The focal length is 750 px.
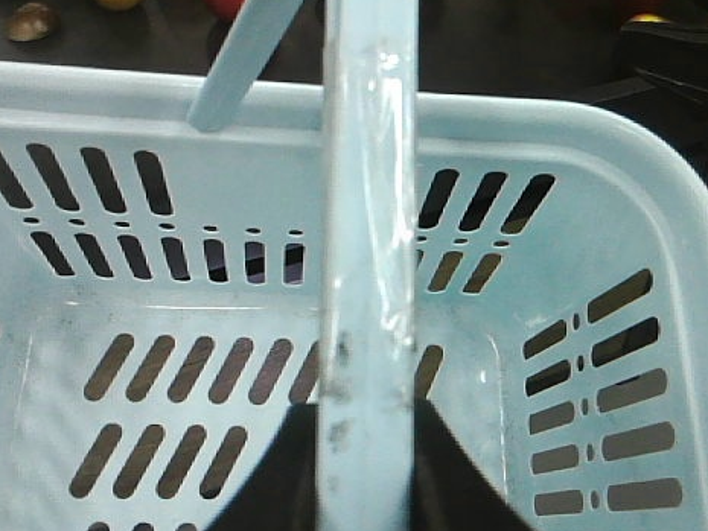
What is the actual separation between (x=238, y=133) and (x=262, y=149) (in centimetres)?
1.1

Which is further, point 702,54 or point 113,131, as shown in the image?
point 702,54

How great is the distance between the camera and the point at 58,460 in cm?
31.4

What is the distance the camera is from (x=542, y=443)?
296 mm

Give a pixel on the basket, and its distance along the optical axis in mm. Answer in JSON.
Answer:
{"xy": [621, 122], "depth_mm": 230}

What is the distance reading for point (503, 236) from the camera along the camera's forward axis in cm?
28.8

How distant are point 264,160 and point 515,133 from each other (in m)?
0.08

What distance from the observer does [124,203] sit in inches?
11.00

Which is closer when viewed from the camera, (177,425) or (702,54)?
(177,425)

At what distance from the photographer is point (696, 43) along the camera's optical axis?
0.39 m

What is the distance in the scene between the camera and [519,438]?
0.31 meters

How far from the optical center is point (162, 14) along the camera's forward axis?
1.05 metres

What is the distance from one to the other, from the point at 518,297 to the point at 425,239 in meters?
0.05

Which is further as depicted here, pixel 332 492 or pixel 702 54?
pixel 702 54

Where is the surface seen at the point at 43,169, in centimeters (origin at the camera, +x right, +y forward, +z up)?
(-10.4, 25.5, 3.2)

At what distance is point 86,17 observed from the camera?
104.7 centimetres

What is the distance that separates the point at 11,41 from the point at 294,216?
0.89 metres

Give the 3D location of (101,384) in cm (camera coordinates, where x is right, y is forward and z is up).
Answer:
(-10.9, 32.8, -5.1)
